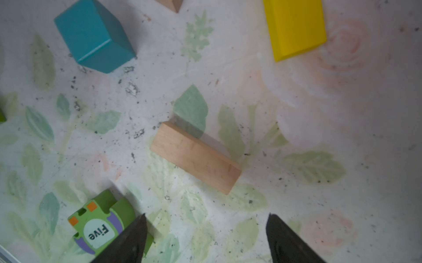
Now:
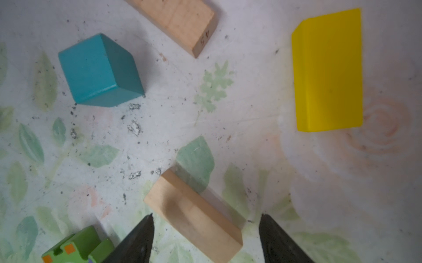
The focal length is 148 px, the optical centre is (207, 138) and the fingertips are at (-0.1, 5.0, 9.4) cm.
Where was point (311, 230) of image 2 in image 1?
[299, 151]
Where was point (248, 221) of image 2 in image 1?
[244, 155]
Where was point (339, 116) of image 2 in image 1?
[306, 36]
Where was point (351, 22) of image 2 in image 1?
out of view
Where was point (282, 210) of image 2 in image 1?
[272, 138]
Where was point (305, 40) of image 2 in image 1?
out of view
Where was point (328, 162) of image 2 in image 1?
[305, 86]
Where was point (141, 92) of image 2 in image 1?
[133, 54]
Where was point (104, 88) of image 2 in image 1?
[100, 44]
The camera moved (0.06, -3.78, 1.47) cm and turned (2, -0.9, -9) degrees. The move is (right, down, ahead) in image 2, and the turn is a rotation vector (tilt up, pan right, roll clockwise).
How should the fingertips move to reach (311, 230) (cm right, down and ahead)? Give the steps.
Match in image 1: (299, 151)
Lens distortion: small
With the camera's turn undone = (299, 151) rotated by (-2, 0.9, 9) degrees = (299, 171)
Disparity in y = 171 − 230 = -59 px
Pixels from centre = 171 − 138 = 33 px
Depth = (focal length × move down − pixels from centre × move ahead) ÷ disparity = (148 × (-3.78) − 33 × 1.47) ÷ (-59) = (-559.44 − 48.51) ÷ (-59) = -607.95 ÷ (-59) = 10.3 cm
Right of the camera ≈ 7.3 cm
Down from the camera ≈ 6.0 cm
From the fingertips = (right, down, depth) − fingertips = (7.3, 6.0, 10.3) − (-0.1, 5.0, 9.4) = (7.4, 1.0, 0.9) cm
Between the fingers? no
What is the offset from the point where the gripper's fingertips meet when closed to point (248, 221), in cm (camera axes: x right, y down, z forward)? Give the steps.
Match in image 1: (244, 155)
Lens distortion: small
With the camera's turn undone = (244, 155) rotated by (-2, 0.9, 9) degrees = (243, 166)
Disparity in y = 166 − 221 = -55 px
Pixels from centre = 166 − 138 = 28 px
Depth = (focal length × move down − pixels from centre × move ahead) ÷ disparity = (148 × (-3.78) − 28 × 1.47) ÷ (-55) = (-559.44 − 41.16) ÷ (-55) = -600.6 ÷ (-55) = 10.9 cm
Right of the camera ≈ 3.1 cm
Down from the camera ≈ 5.7 cm
From the fingertips = (right, down, depth) − fingertips = (3.1, 5.7, 10.9) − (-0.1, 5.0, 9.4) = (3.2, 0.7, 1.5) cm
Between the fingers? maybe
